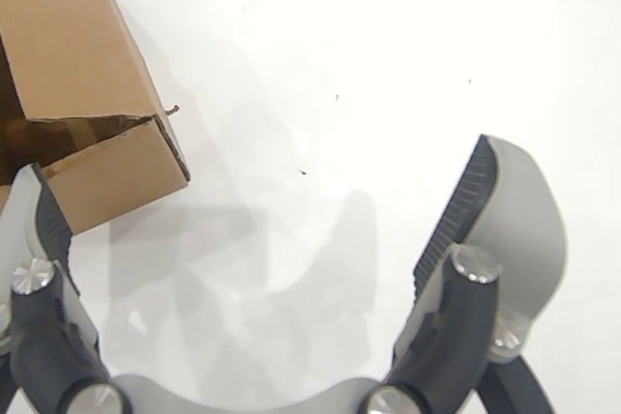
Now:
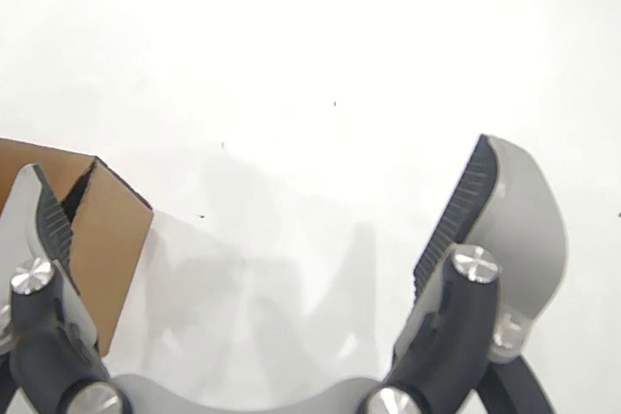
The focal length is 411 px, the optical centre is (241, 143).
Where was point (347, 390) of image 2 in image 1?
on the gripper
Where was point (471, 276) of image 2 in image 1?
on the gripper
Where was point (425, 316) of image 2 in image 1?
on the gripper
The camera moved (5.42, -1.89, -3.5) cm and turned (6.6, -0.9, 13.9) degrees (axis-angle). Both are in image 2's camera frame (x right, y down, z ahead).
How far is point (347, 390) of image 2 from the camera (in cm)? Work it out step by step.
Match in image 1: it moves with the camera, so can't triangulate
Depth by eye: about 6.0 cm
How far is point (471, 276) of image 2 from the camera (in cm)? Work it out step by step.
Match in image 1: it moves with the camera, so can't triangulate
Depth by eye: about 7.4 cm
